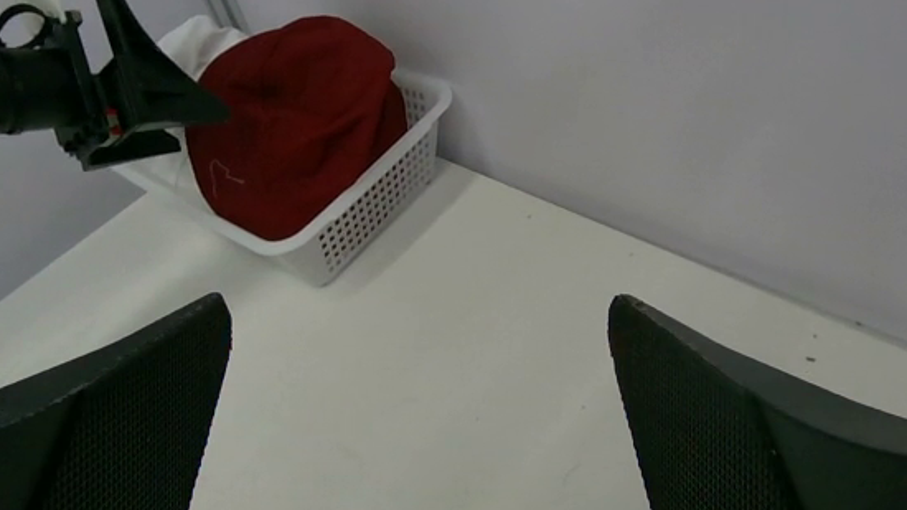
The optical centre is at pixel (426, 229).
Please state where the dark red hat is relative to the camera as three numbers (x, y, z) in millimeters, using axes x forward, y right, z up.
575, -103, 121

